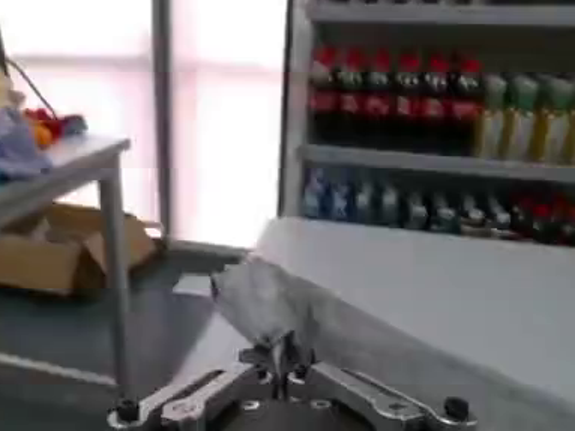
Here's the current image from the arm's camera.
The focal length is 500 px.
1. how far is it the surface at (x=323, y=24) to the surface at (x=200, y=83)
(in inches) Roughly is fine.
Best guess: 25 in.
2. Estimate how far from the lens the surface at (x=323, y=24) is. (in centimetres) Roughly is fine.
159 cm, roughly.
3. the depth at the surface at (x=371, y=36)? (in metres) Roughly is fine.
Close to 1.57 m.
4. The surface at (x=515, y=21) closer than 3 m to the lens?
yes
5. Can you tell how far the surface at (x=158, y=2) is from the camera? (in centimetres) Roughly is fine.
It's about 192 cm away.
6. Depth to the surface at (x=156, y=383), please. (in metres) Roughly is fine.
1.42 m.
